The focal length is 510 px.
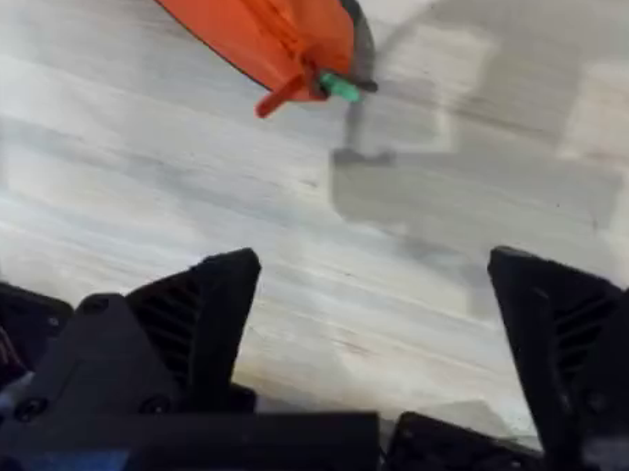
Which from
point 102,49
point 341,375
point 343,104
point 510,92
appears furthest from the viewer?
point 341,375

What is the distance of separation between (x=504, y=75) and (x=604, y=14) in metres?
0.067

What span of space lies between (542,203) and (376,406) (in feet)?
0.721

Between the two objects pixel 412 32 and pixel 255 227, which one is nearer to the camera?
pixel 412 32

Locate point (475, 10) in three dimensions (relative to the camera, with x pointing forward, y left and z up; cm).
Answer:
(30.7, -10.0, 14.1)

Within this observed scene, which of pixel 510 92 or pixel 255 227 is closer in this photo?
pixel 510 92

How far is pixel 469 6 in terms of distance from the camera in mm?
307

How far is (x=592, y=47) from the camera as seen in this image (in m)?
0.298

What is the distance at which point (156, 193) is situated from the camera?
16.05 inches

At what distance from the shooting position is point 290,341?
429 mm

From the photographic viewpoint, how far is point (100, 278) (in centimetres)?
44.9

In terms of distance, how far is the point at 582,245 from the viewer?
0.343 metres

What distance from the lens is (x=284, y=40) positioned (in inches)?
10.29

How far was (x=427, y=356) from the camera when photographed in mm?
404

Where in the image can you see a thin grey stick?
[368,85]

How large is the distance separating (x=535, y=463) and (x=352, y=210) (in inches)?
10.28

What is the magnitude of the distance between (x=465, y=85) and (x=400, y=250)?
127mm

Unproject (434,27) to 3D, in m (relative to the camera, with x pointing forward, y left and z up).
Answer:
(0.316, -0.077, 0.133)
